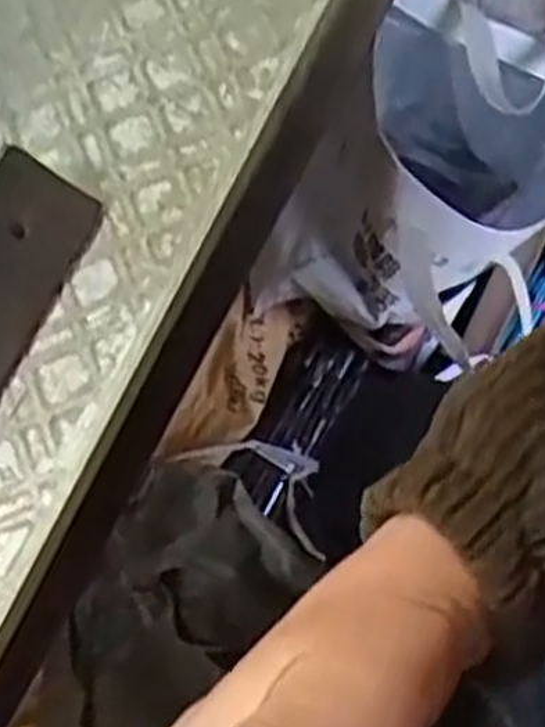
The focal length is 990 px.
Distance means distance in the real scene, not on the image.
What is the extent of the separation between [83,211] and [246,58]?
0.08 m

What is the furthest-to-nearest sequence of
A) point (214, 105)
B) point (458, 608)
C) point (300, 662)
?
point (214, 105) > point (458, 608) > point (300, 662)

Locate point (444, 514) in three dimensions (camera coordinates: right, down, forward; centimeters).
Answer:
(4.2, 3.7, 23.8)

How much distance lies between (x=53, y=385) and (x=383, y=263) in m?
0.56

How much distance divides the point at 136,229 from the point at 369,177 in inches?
18.73

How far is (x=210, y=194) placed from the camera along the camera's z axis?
0.36m

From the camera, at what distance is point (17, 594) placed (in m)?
0.30

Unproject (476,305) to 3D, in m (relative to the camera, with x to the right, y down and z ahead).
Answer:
(0.191, -0.053, 0.925)

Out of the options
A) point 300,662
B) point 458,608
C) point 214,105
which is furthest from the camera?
point 214,105

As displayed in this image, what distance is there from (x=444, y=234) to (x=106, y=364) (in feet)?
1.82

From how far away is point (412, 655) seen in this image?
0.21 metres

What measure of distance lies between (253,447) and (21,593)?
796 mm

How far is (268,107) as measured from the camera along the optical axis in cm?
36.7

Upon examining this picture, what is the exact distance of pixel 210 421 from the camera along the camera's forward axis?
1.18 m

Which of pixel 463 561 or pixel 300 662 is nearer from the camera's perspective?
pixel 300 662

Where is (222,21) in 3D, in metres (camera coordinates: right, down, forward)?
(-0.016, -0.123, 0.391)

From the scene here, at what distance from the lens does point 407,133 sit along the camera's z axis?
3.453 feet

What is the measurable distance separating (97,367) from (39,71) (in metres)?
0.13

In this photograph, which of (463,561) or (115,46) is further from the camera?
(115,46)

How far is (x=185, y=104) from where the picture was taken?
379 millimetres

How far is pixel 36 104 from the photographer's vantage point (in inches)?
15.41

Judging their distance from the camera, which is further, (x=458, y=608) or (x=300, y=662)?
(x=458, y=608)

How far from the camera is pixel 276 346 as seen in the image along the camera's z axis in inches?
45.68
